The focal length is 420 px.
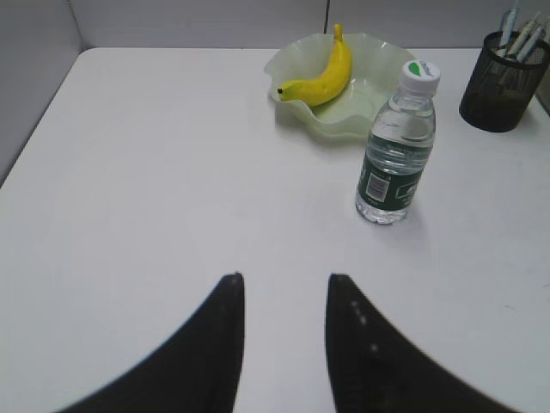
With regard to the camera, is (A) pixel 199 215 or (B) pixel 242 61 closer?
(A) pixel 199 215

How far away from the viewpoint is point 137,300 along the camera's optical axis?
388 mm

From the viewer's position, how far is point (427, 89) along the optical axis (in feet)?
1.14

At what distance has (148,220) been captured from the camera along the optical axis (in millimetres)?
453

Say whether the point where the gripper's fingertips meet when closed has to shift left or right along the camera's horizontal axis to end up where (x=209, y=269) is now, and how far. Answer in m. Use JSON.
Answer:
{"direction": "left", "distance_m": 0.067}

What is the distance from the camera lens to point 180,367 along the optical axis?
73mm

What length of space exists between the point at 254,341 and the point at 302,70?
0.40 metres

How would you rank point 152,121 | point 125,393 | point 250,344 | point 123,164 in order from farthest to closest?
point 152,121 > point 123,164 > point 250,344 > point 125,393

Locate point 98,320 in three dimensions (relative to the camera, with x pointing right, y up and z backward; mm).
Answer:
(-156, -115, -375)

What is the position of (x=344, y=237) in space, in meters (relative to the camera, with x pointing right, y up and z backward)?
(0.072, -0.050, -0.439)

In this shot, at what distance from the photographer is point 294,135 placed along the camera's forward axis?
55.3cm

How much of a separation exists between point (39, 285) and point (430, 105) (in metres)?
0.39

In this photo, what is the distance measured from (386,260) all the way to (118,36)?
1.819 ft

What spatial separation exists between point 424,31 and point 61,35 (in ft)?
1.85

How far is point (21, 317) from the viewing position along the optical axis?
37.7 cm

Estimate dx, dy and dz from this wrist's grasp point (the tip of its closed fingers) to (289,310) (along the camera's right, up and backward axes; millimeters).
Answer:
(10, -77, -263)

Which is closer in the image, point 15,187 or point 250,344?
point 250,344

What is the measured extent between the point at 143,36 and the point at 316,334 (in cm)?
55.3

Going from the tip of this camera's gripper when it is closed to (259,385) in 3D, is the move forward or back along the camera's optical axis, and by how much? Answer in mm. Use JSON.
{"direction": "forward", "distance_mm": 219}

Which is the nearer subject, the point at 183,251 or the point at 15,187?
the point at 183,251

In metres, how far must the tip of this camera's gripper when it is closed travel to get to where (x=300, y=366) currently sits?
0.26

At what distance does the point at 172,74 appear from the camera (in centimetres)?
65.0

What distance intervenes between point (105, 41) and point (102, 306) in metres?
0.48

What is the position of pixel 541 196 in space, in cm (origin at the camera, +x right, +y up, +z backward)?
(30.2, -0.7, -48.3)

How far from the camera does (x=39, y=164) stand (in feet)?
1.67

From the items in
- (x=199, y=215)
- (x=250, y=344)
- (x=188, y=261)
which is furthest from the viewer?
(x=199, y=215)

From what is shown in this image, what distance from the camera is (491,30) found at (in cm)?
69.3
